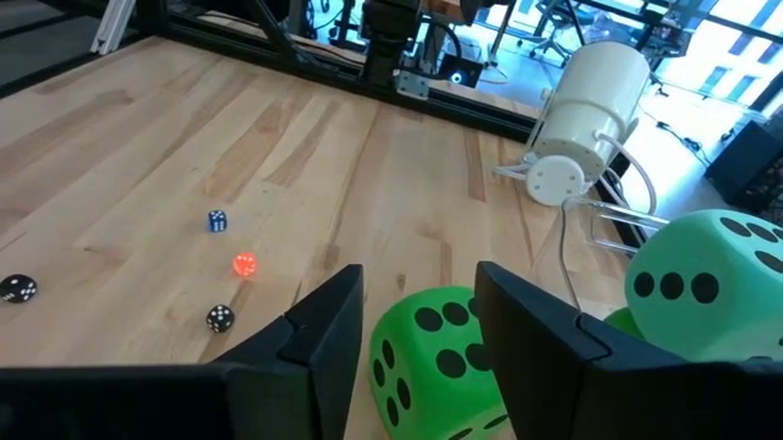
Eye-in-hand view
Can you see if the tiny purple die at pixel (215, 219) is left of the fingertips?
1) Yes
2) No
1
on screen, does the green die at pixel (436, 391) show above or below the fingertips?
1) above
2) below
2
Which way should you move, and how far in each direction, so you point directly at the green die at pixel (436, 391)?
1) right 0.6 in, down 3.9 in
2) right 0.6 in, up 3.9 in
1
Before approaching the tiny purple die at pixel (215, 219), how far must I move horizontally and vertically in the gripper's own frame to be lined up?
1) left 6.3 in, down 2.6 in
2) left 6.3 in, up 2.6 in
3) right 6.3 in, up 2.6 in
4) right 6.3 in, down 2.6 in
1
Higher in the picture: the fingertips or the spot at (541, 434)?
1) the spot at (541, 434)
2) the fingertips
2
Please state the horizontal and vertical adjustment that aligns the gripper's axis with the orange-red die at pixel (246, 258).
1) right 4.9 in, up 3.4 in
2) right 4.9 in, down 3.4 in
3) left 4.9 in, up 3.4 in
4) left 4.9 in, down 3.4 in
4
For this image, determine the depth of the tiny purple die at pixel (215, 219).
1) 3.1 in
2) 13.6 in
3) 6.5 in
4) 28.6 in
2
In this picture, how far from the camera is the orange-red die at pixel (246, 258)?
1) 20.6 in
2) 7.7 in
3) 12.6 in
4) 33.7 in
3
